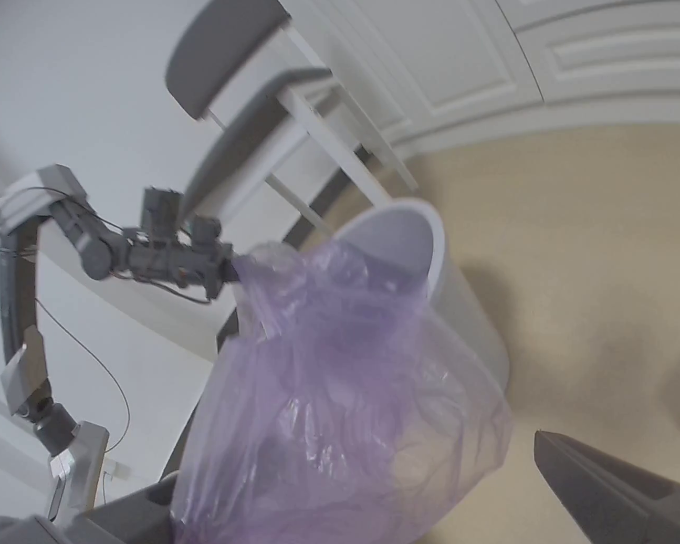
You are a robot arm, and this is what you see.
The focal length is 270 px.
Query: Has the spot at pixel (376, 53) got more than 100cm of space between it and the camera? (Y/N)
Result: N.
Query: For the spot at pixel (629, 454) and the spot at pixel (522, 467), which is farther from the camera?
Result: The spot at pixel (522, 467) lies farther out.
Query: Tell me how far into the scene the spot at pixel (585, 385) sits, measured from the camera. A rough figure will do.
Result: The depth is 22cm.
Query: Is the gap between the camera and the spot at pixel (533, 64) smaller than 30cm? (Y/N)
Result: N.
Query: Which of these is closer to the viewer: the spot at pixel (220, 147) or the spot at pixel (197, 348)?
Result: I'd say the spot at pixel (220, 147).
